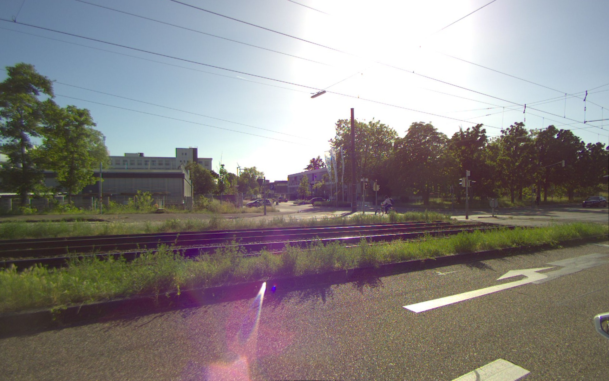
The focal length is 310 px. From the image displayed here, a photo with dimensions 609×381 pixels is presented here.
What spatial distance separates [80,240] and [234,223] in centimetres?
520

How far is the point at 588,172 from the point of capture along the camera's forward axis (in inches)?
2477

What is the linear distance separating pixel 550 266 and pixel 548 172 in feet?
209

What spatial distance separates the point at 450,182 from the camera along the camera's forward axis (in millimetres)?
41611

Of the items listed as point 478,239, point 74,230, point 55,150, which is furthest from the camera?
point 55,150

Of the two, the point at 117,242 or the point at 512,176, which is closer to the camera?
the point at 117,242

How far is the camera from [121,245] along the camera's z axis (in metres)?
8.44

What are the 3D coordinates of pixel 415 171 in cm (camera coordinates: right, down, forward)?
(1583, -291, 4560)

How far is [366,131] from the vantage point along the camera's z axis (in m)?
62.7

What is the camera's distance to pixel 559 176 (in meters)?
57.3

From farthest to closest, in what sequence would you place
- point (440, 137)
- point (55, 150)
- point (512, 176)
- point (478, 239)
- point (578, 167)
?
point (578, 167) > point (512, 176) > point (440, 137) > point (55, 150) > point (478, 239)

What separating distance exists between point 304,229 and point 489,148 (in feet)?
144

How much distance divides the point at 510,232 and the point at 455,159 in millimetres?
42441

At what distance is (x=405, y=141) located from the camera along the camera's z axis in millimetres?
48122

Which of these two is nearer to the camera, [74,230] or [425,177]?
[74,230]

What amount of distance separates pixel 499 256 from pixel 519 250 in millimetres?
1231

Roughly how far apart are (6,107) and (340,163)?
4869 centimetres

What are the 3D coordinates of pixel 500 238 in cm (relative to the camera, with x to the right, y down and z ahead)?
(534, 121, 861)

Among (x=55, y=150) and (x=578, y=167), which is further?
(x=578, y=167)

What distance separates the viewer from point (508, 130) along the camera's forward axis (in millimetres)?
53811

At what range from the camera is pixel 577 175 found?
63250mm

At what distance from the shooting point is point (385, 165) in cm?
5042

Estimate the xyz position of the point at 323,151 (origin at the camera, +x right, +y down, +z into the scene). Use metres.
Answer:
(3.18, -7.57, 59.83)
